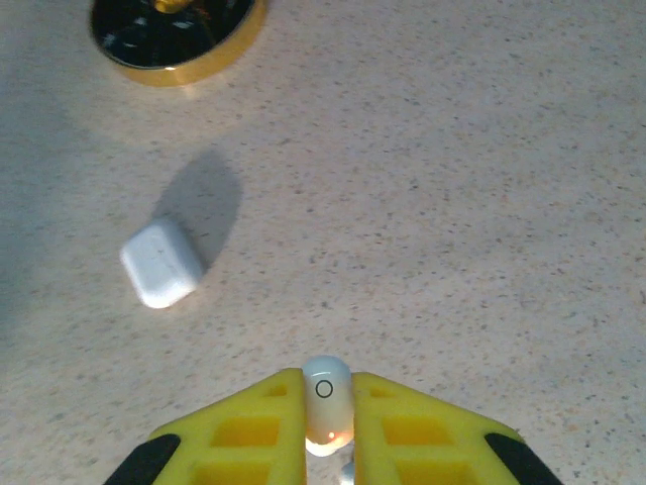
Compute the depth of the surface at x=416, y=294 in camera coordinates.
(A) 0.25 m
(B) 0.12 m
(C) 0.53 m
A

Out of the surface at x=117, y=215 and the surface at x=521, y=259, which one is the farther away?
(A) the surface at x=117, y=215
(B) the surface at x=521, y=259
A

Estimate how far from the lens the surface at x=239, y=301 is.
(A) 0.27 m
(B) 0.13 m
A

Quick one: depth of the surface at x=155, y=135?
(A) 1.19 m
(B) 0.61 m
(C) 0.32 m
C

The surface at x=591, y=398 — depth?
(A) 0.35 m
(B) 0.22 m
B

